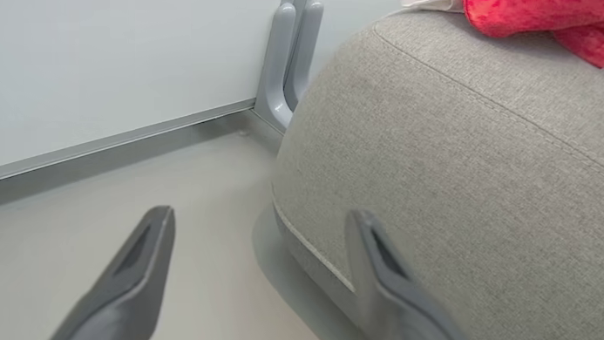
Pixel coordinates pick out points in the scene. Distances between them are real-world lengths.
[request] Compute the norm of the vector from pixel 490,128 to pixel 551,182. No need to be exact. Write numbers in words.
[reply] five centimetres
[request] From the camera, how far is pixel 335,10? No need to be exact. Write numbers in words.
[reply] seventy-six centimetres
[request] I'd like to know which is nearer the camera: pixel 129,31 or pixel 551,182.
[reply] pixel 551,182
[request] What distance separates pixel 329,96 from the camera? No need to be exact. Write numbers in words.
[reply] forty centimetres
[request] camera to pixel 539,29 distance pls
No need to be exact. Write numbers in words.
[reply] thirty-five centimetres
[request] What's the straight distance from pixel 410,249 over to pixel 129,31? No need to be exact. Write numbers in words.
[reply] forty centimetres
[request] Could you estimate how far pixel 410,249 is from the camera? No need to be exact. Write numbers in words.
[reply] thirty-six centimetres
